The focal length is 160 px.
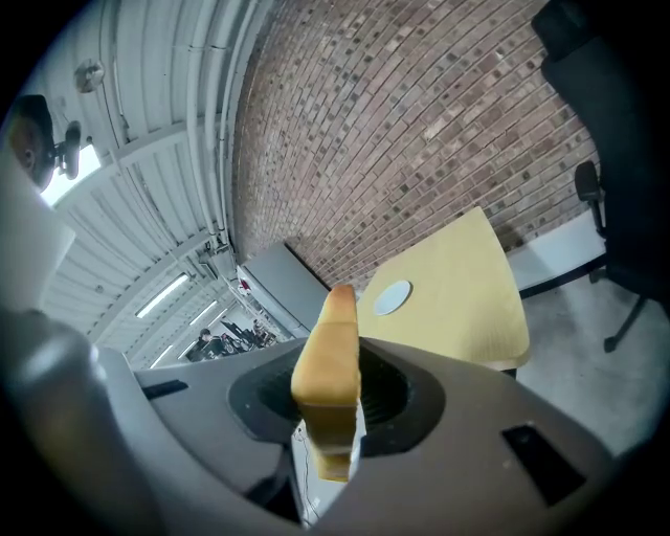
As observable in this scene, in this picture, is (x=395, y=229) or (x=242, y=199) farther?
(x=242, y=199)

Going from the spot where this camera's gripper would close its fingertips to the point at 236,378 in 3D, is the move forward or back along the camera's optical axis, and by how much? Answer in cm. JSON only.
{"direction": "back", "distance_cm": 5.1}

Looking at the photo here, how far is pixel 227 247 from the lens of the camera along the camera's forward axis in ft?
10.209

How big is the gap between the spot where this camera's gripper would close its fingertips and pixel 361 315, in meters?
0.554

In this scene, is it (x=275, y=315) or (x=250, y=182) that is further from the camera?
(x=275, y=315)

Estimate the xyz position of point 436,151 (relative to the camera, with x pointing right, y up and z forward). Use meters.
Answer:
(0.481, 0.547, 0.594)

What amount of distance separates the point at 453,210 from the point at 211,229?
10.176 ft

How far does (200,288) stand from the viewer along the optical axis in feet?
13.502

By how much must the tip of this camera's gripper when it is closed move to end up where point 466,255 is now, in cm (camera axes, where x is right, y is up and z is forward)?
(37.3, 7.7, 26.7)

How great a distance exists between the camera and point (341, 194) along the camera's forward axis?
41.85 inches

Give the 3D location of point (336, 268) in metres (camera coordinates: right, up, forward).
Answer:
(0.003, -0.044, 1.662)

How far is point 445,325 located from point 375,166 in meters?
0.876

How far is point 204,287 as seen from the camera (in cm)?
430.8

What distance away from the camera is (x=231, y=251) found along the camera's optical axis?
11.677ft

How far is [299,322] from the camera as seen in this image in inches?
63.31

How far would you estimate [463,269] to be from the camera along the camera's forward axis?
348 millimetres

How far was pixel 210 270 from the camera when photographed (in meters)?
3.457

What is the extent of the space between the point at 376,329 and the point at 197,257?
430.0 cm

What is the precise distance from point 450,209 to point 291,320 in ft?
5.407

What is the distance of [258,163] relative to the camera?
132.5cm

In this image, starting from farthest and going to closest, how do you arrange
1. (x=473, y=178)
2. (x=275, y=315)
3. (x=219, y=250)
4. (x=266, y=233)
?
1. (x=219, y=250)
2. (x=266, y=233)
3. (x=275, y=315)
4. (x=473, y=178)

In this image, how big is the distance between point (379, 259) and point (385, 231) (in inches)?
10.31

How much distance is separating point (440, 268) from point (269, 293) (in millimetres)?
1544

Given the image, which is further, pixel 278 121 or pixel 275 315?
pixel 275 315

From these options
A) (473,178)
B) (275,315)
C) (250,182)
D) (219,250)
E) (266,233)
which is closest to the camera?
(473,178)

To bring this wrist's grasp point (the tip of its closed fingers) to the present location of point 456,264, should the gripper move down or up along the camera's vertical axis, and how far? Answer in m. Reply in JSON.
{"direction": "up", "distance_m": 0.053}

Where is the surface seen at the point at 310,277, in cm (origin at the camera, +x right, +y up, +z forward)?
(-31.0, -16.3, 187.6)
